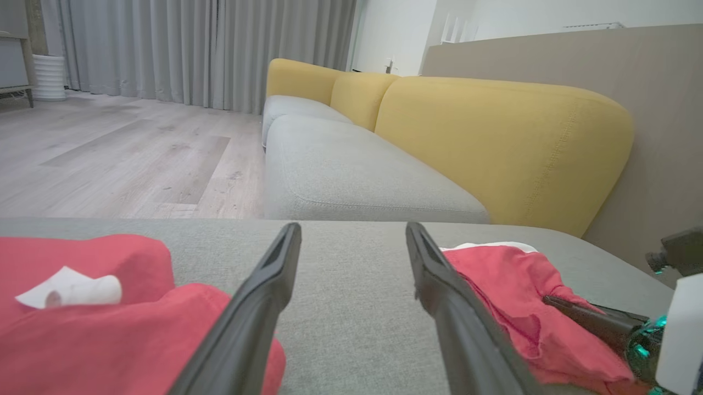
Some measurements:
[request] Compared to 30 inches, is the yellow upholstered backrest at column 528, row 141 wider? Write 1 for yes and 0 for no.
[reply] 0
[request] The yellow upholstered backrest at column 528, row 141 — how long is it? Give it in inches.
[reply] Estimated 42.3 inches.
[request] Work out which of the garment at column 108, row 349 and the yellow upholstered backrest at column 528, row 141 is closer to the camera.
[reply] The garment, I think.
